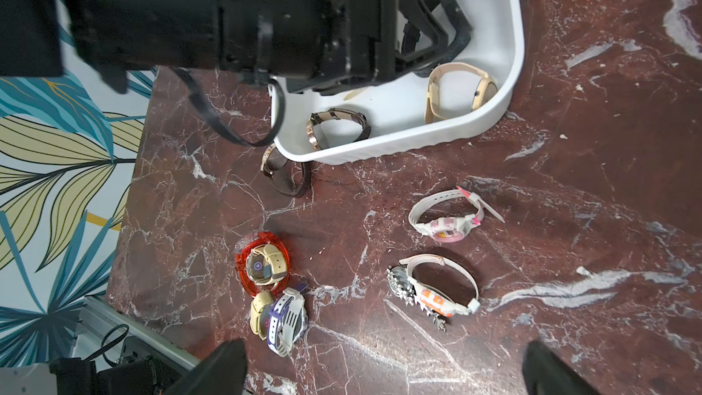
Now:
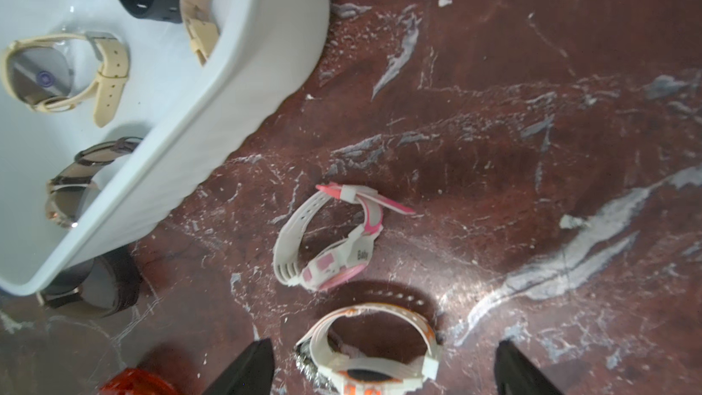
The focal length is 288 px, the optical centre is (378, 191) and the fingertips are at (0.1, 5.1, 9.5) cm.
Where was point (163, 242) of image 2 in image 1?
[336, 173]
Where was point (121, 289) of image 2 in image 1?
[303, 185]
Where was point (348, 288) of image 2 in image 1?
[438, 250]
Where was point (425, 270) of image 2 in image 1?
[489, 260]
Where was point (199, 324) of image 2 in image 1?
[331, 228]
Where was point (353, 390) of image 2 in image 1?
[428, 293]
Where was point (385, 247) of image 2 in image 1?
[472, 237]
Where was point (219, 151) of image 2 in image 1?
[411, 145]
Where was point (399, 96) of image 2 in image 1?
[519, 167]
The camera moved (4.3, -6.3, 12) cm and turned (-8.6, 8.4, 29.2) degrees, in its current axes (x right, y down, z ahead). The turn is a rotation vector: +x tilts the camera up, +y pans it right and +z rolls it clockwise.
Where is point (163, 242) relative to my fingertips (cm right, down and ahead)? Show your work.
Same point in image 1: (336, 173)
Lens distortion: small
With the camera's turn undone = (336, 173) rotated by (8.6, -8.4, -29.2) degrees = (278, 164)
Shift in x = 278 − 163 = 115 px
Pixels from centre = 278 − 378 = -100 px
Depth = (focal length × move right − pixels from centre × move ahead) / shift = (288 × 4.3 − (-100) × 12) / 115 = (1238.4 − (-1200)) / 115 = 2438.4 / 115 = 21.2 cm
Right of the camera ≈ -15.9 cm
Down from the camera ≈ 3.5 cm
Offset = (right, down, depth) − fingertips = (-15.9, 3.5, 21.2) − (0.1, 5.1, 9.5) = (-16.0, -1.6, 11.7) cm
Would the fingertips close on that exact spot? no
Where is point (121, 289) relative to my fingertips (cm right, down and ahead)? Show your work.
Same point in image 1: (303, 185)
Lens distortion: small
With the camera's turn undone = (303, 185) rotated by (8.6, -8.4, -29.2) degrees = (253, 192)
Shift in x = 253 − 121 = 132 px
Pixels from centre = 253 − 378 = -125 px
Depth = (focal length × move right − pixels from centre × move ahead) / shift = (288 × 4.3 − (-125) × 12) / 132 = (1238.4 − (-1500)) / 132 = 2738.4 / 132 = 20.7 cm
Right of the camera ≈ -18.5 cm
Down from the camera ≈ 6.7 cm
Offset = (right, down, depth) − fingertips = (-18.5, 6.7, 20.7) − (0.1, 5.1, 9.5) = (-18.6, 1.6, 11.2) cm
Would the fingertips close on that exact spot? no
